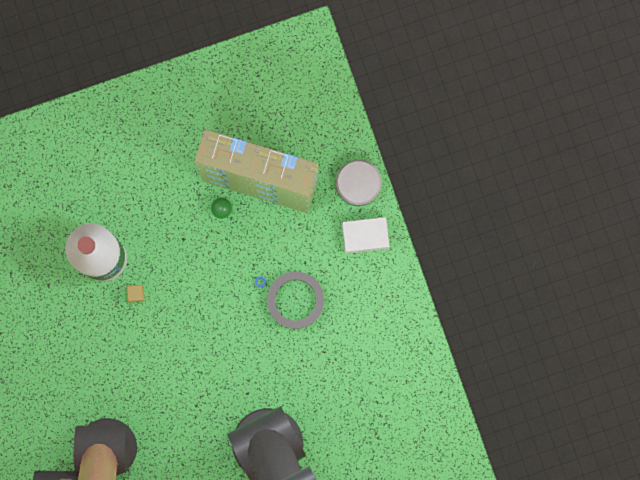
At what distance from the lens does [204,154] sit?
350.4cm

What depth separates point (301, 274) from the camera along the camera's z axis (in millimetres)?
3786

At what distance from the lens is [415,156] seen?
4709 millimetres

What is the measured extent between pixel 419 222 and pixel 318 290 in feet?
3.121

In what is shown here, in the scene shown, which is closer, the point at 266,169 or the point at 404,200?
the point at 266,169

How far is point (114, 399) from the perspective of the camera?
149.11 inches

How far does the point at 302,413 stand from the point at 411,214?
1015mm

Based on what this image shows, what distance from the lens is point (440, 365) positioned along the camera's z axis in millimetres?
3799

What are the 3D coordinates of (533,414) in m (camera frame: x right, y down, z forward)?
(0.488, 0.398, 4.663)

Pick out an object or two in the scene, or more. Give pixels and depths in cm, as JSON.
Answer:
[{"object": "cube", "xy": [135, 293], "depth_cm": 377.5}]

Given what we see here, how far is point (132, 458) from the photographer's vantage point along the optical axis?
12.288 ft

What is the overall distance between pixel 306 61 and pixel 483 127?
3.166ft

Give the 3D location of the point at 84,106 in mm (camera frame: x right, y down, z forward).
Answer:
(-442, -250, 3832)

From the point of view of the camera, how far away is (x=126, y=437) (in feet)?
11.979

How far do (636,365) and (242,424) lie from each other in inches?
49.91

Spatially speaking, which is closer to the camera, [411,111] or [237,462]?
[237,462]

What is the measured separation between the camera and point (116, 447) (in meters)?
3.614

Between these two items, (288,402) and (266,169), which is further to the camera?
(288,402)
